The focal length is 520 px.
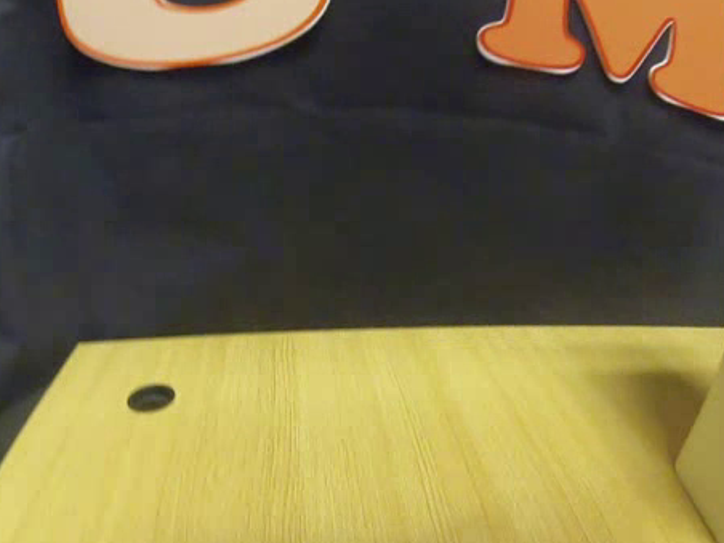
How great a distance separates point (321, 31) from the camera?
0.387m

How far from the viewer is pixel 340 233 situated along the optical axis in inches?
19.07

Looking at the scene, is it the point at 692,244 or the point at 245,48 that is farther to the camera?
the point at 692,244

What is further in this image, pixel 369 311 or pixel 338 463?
pixel 369 311

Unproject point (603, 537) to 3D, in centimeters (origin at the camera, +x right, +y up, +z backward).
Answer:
(18.3, -19.8, -29.2)

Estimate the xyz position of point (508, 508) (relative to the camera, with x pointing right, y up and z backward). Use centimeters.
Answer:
(11.2, -18.3, -31.9)

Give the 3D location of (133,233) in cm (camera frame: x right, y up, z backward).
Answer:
(-20.7, 4.9, -44.4)

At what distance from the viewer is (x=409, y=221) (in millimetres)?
488

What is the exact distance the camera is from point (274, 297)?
509mm

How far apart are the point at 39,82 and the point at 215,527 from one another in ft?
1.448

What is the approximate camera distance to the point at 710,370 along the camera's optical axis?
0.540 m

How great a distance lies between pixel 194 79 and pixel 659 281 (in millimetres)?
568

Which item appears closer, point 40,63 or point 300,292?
point 40,63

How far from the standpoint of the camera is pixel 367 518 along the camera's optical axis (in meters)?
0.307

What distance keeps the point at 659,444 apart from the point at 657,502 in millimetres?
84

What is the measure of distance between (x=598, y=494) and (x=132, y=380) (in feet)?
1.402

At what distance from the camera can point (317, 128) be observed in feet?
1.410

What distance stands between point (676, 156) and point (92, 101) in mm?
578

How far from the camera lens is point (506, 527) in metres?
0.301

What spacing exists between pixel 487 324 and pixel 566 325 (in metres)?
0.107

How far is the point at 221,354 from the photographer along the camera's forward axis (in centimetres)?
49.1
